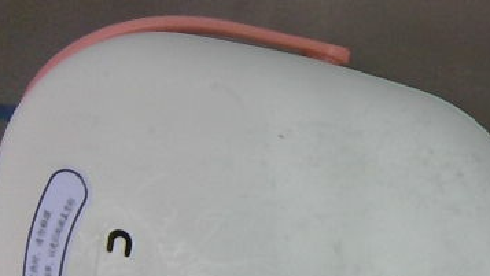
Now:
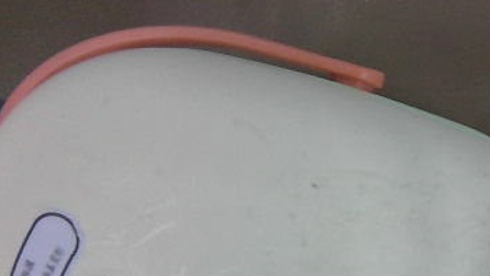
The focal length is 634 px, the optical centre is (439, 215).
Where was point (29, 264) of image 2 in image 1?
[47, 214]
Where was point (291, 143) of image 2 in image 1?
[261, 101]
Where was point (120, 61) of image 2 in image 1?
[118, 41]
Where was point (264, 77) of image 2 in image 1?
[238, 49]
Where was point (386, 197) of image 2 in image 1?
[342, 143]
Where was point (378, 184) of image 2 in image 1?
[334, 133]
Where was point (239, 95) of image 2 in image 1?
[217, 64]
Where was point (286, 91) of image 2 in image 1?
[256, 60]
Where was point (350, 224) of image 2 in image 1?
[312, 168]
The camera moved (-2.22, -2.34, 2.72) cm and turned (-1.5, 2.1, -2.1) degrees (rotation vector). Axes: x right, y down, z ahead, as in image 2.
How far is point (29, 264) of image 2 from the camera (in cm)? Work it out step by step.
Match in image 1: (47, 214)
Lens distortion: small
Corrected for the turn = (47, 214) rotated by (1.5, -2.1, 2.1) degrees = (14, 182)
Parallax in y = 182 - 264 = -82 px
Pixels from centre = 182 - 215 = -33 px
Depth = (focal length * move down - pixels from centre * move ahead) / parallax = (634 * (-2.34) - (-33) * 2.72) / (-82) = (-1483.56 - (-89.76)) / (-82) = -1393.8 / (-82) = 17.0 cm
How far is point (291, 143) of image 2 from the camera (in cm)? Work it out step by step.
Match in image 1: (261, 101)
Lens distortion: small
Corrected for the turn = (261, 101) rotated by (1.5, -2.1, 2.1) degrees = (239, 75)
Parallax in y = 75 - 143 = -68 px
Pixels from centre = 75 - 215 = -140 px
Depth = (focal length * move down - pixels from centre * move ahead) / parallax = (634 * (-2.34) - (-140) * 2.72) / (-68) = (-1483.56 - (-380.8)) / (-68) = -1102.76 / (-68) = 16.2 cm
